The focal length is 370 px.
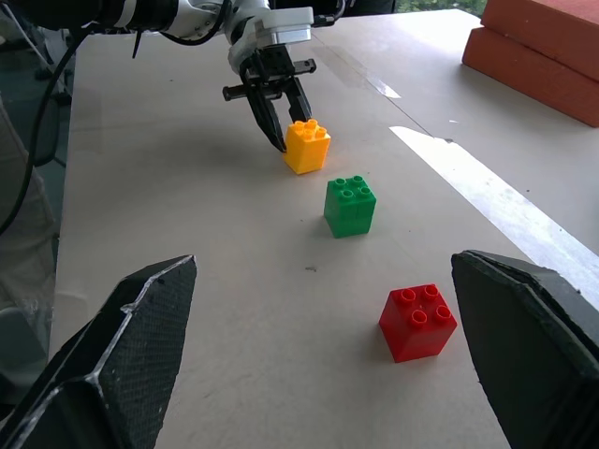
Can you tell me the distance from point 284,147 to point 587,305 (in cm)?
31.6

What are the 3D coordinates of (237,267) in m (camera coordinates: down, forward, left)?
(0.033, 0.280, 0.043)

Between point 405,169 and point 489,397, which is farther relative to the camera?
point 405,169

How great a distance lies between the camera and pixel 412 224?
0.315 m

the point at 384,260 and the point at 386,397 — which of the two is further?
the point at 384,260

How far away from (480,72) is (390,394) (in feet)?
1.680

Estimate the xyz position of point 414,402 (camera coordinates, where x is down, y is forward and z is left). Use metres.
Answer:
(0.103, 0.212, -0.069)

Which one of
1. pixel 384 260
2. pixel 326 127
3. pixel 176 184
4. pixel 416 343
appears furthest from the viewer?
pixel 326 127

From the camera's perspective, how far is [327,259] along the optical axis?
0.287 m

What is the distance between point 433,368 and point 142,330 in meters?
0.205

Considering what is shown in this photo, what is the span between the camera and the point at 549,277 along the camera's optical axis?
73 mm

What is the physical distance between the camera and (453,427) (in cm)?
20.3

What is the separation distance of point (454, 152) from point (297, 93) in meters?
0.180

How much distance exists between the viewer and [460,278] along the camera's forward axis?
0.097 meters

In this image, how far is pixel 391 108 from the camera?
0.460 m

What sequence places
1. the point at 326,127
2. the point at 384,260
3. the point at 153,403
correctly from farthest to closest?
the point at 326,127
the point at 384,260
the point at 153,403

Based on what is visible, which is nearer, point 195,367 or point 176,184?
point 195,367

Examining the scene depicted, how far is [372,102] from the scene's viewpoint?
0.471m

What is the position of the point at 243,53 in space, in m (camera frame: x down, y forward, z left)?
(-0.166, 0.357, 0.049)

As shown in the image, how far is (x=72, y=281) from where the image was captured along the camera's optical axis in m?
0.269

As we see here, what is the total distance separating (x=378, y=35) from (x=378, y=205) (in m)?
0.448

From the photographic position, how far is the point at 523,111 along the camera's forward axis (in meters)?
0.466

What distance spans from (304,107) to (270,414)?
10.98 inches
